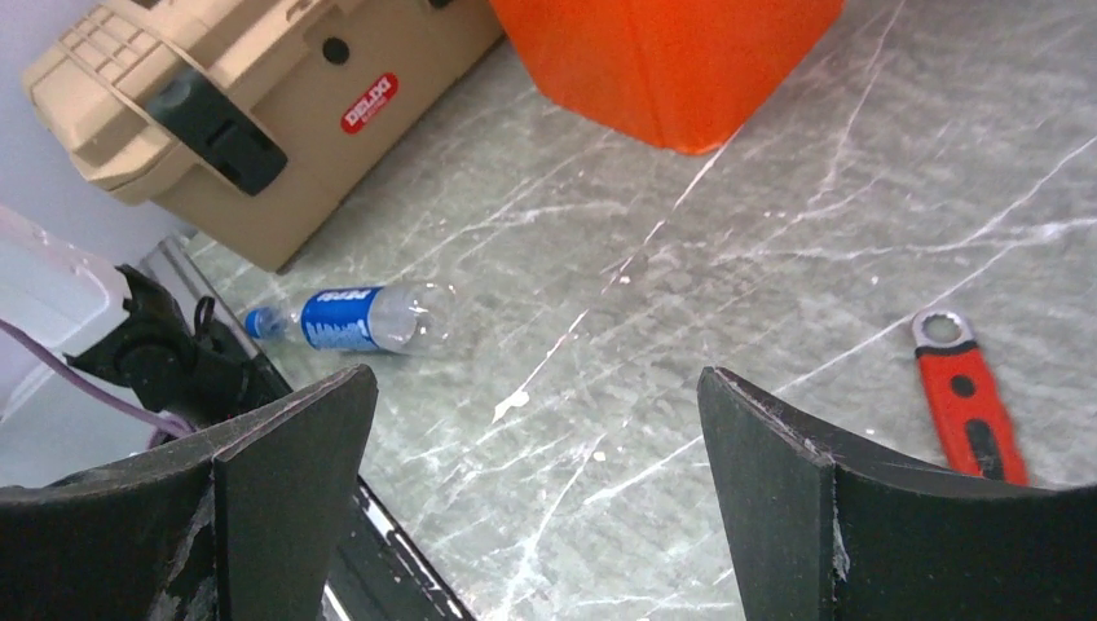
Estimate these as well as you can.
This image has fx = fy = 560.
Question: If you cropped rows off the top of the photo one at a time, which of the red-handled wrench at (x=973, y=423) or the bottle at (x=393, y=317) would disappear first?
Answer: The bottle

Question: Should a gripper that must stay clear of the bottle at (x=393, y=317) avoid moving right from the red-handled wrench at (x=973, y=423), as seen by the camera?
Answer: No

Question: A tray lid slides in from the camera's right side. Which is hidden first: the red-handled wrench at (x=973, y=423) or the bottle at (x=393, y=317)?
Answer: The red-handled wrench

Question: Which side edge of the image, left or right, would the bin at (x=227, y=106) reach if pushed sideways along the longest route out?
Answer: Right

